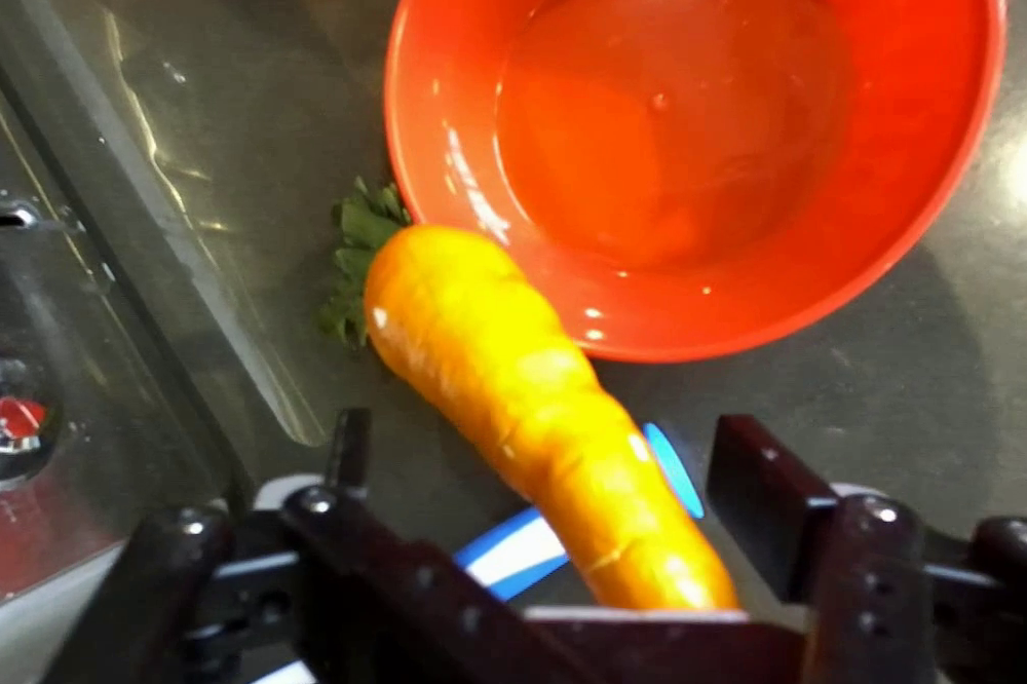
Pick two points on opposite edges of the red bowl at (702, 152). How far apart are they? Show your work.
Actual span ≈ 13.1 cm
Edge pixels: (398, 180), (957, 180)
Apparent span = 957 - 398 = 559 px
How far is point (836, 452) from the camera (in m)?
0.219
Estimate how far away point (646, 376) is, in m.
0.235
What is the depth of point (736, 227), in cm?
21.9
